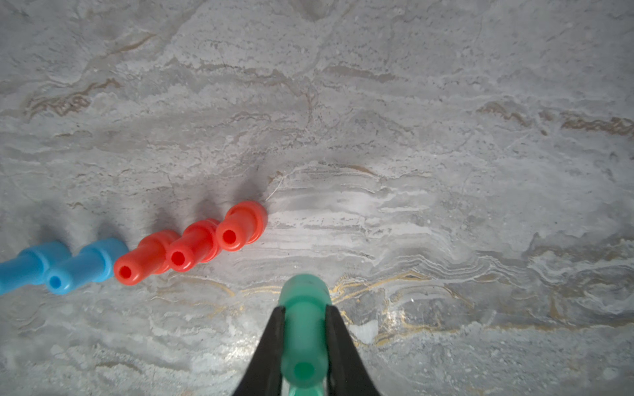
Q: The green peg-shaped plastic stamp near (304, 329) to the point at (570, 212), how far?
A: 19.3 cm
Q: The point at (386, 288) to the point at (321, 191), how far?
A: 8.2 cm
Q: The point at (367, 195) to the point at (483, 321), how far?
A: 12.3 cm
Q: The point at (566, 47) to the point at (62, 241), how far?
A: 37.0 cm
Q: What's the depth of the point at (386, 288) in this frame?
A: 16.2 cm
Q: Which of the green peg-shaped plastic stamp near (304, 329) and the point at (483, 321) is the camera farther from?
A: the point at (483, 321)
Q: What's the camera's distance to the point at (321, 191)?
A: 15.6 cm
